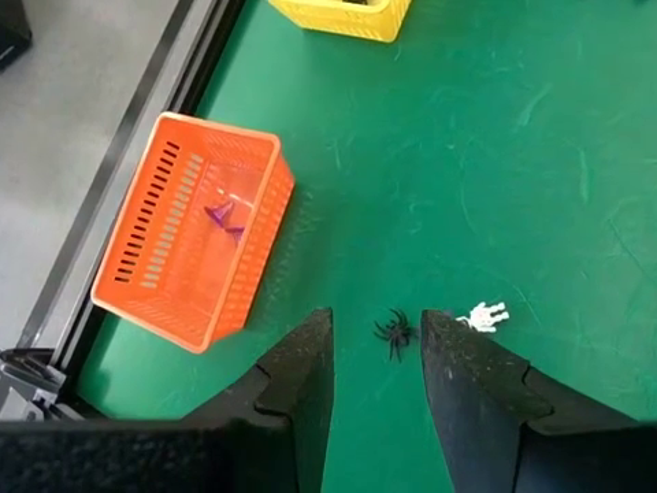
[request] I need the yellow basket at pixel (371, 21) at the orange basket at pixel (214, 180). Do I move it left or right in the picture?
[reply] Left
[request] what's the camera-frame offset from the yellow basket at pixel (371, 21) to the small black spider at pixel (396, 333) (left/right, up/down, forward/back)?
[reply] 1.5 centimetres to the right, 22.0 centimetres down, 1.6 centimetres back
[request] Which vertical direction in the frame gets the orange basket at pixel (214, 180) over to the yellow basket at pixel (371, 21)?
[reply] Up
